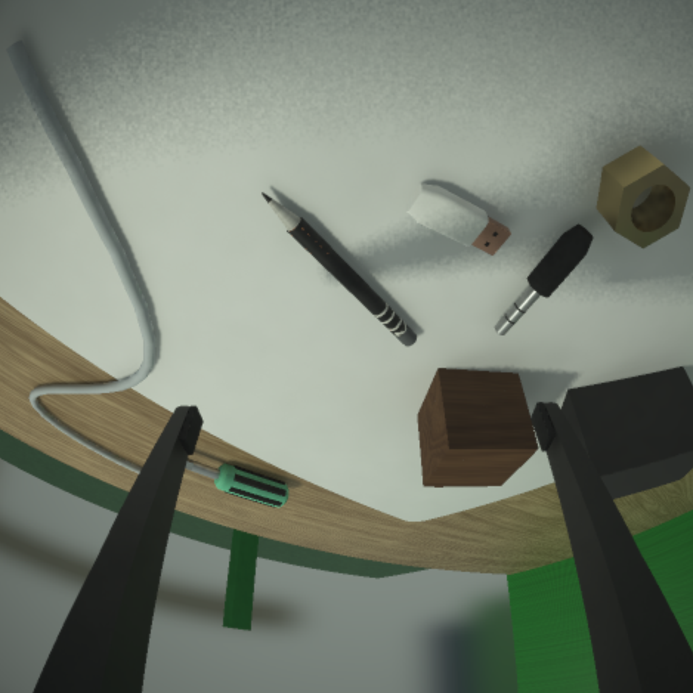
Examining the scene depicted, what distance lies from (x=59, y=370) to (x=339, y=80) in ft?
0.81

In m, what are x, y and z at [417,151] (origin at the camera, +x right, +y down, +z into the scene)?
(0.023, -0.065, 0.123)

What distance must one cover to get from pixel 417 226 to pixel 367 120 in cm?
4.5

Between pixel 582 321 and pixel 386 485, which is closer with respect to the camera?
pixel 582 321

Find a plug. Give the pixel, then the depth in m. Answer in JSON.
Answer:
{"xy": [457, 219], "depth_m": 0.133}

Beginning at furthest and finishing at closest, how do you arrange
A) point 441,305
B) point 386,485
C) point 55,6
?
1. point 386,485
2. point 441,305
3. point 55,6

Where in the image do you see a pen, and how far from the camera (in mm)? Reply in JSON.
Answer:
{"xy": [342, 272], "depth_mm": 155}

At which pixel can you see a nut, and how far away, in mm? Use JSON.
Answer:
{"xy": [655, 207], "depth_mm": 120}

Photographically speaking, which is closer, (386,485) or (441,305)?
(441,305)

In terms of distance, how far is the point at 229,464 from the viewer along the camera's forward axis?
12.36 inches

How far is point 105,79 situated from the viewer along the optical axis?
10.0 cm

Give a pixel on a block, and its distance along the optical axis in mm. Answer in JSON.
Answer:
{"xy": [473, 429], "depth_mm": 185}

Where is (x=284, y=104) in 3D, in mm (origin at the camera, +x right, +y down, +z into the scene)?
(-21, -76, 112)

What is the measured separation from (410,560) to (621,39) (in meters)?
0.69

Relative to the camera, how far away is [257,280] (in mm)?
168

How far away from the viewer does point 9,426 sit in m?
0.31

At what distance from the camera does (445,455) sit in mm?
183

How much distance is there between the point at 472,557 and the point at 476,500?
1.070ft

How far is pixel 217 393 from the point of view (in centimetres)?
23.4

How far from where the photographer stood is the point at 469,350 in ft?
0.65

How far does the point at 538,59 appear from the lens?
0.09 m

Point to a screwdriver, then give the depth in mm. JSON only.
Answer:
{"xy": [244, 483], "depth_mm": 303}
